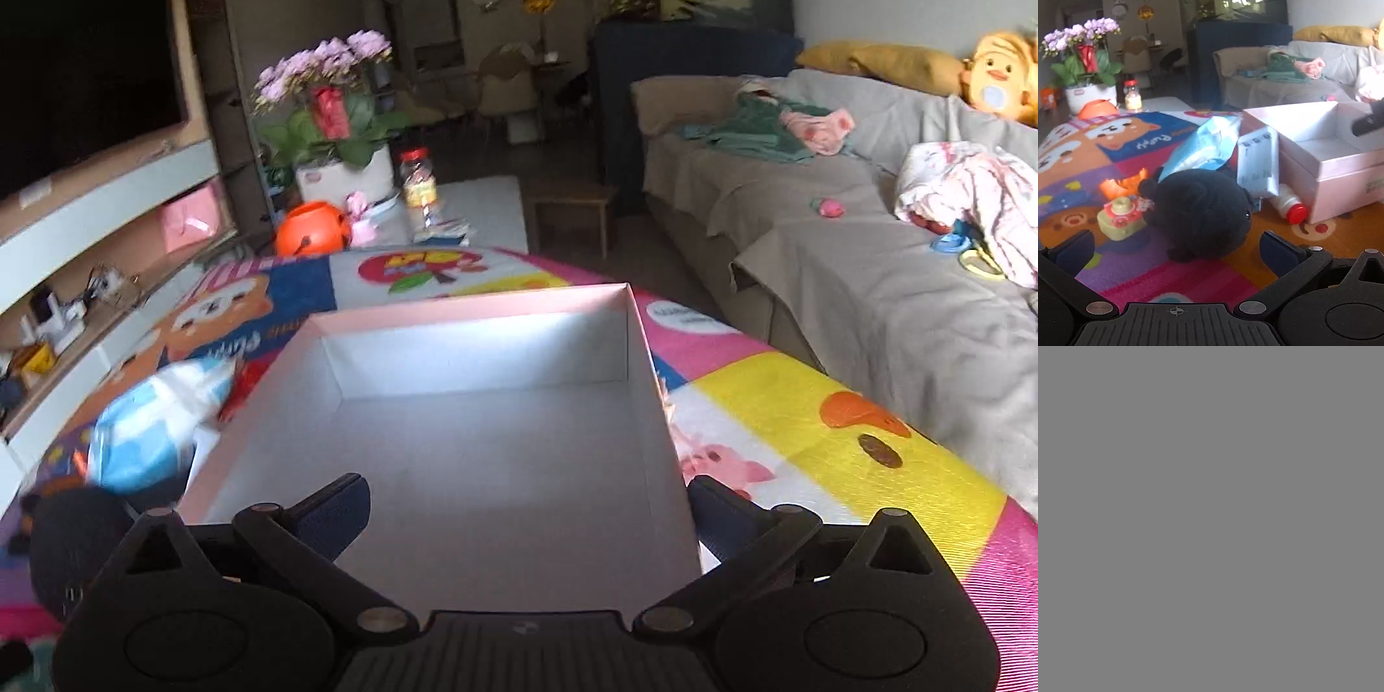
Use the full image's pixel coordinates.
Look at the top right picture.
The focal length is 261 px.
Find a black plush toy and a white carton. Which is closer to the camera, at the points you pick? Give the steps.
Black plush toy: pixel (1202, 215), depth ≈ 18.7 cm
White carton: pixel (1258, 163), depth ≈ 25.1 cm
Comparison: 18.7 < 25.1
Closer: black plush toy
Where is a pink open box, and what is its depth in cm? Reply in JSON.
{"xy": [1348, 163], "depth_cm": 19.6}
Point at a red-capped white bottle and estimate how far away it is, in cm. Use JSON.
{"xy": [1291, 206], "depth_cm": 22.8}
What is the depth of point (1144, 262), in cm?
21.1
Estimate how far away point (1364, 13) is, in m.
1.181
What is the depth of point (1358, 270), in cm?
6.8
